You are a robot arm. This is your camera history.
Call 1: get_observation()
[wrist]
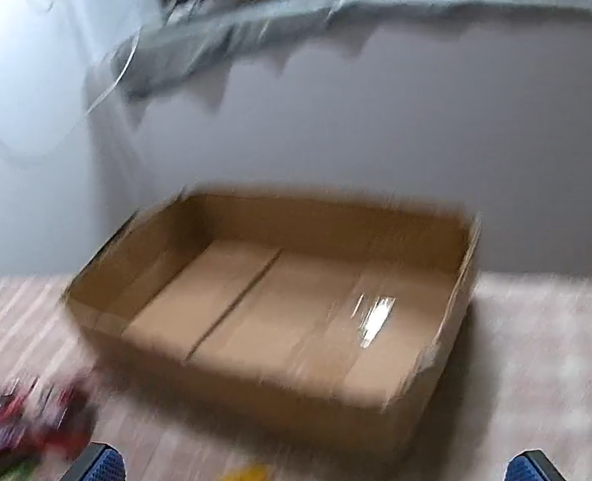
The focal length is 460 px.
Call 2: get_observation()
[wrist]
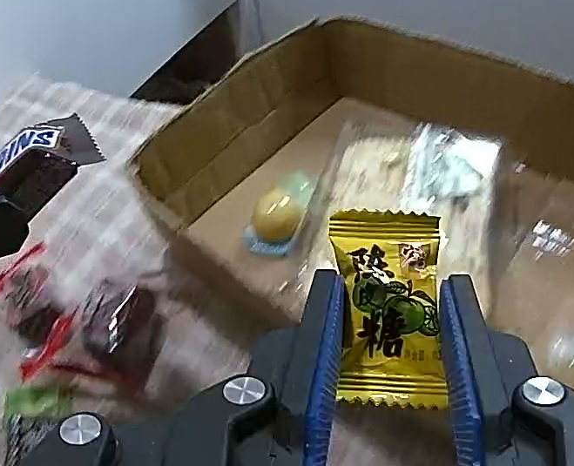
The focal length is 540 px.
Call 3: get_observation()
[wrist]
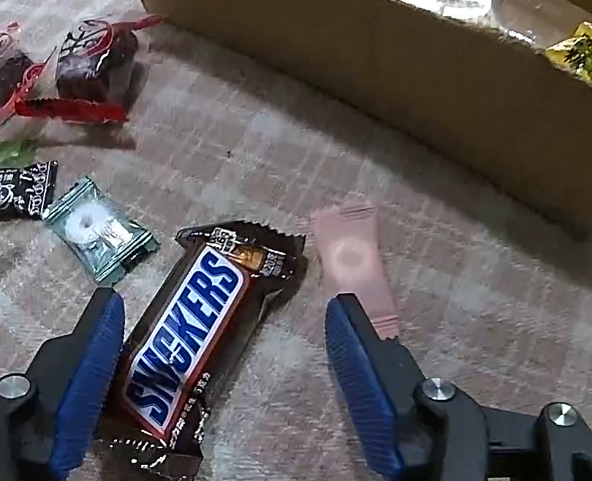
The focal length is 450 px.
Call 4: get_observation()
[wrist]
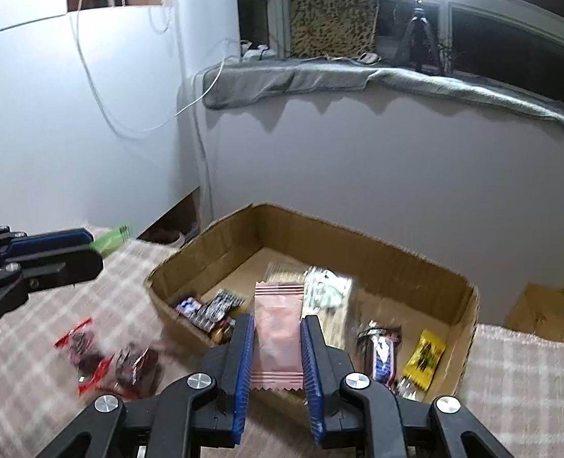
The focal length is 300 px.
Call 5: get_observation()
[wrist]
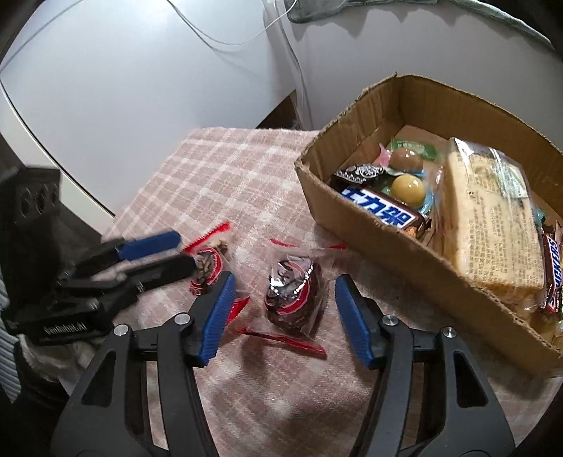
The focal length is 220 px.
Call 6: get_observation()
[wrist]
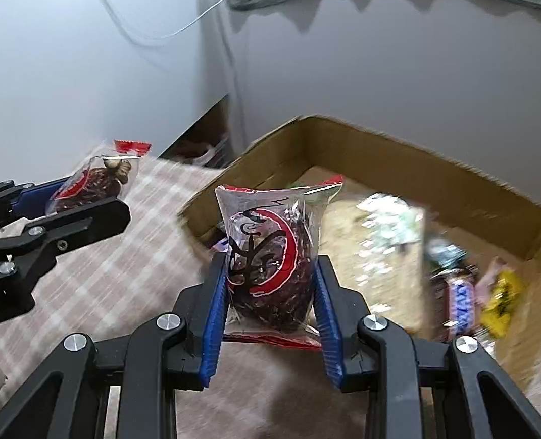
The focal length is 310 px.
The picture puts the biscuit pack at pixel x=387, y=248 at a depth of eight inches.
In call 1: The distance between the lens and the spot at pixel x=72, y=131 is twenty-nine inches.
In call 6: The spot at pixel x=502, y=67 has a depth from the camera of sixteen inches.
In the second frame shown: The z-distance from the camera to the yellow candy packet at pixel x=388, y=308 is five inches.
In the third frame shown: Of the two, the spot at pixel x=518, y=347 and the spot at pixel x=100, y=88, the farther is the spot at pixel x=100, y=88.
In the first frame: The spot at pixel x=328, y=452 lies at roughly nine inches from the camera.
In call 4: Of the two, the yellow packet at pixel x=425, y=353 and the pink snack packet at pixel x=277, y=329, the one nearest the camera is the pink snack packet.
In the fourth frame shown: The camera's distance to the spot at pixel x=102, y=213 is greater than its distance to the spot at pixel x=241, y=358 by eighteen inches.
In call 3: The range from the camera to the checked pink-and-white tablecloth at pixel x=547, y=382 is five inches.
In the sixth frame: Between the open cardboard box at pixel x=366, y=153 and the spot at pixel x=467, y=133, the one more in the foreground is the open cardboard box at pixel x=366, y=153.
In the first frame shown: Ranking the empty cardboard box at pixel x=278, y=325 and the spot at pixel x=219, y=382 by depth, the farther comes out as the empty cardboard box at pixel x=278, y=325.
